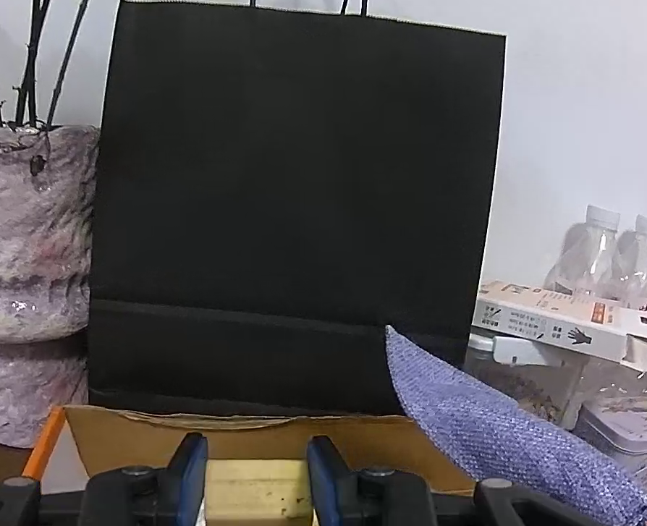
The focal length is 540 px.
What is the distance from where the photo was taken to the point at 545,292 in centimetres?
41.2

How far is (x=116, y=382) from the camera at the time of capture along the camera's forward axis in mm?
339

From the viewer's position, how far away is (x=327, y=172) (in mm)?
330

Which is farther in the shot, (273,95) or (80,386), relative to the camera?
(80,386)

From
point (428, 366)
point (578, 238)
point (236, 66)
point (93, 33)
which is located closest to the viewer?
point (428, 366)

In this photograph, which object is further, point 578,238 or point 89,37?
point 578,238

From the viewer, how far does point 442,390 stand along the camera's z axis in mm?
212

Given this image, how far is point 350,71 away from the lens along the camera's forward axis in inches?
12.61

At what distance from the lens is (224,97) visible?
0.32 meters

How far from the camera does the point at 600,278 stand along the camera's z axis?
0.45 m

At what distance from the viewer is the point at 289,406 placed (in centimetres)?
35.1

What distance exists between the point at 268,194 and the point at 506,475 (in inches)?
8.63

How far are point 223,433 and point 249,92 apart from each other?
8.33 inches

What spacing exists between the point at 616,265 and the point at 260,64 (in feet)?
1.22

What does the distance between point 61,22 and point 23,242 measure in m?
0.21

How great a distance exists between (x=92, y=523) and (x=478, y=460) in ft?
0.49

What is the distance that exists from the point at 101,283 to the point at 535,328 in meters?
0.29

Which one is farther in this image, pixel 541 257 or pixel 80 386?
pixel 541 257

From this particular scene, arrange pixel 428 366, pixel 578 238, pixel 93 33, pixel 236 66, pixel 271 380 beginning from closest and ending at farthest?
1. pixel 428 366
2. pixel 236 66
3. pixel 271 380
4. pixel 93 33
5. pixel 578 238

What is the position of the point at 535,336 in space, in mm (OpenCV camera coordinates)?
(149, 48, 354)

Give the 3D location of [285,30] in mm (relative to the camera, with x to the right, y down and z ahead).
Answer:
(-20, -146, 316)

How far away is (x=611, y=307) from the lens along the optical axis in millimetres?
384

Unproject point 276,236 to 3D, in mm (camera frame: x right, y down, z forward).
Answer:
(-29, -17, 335)
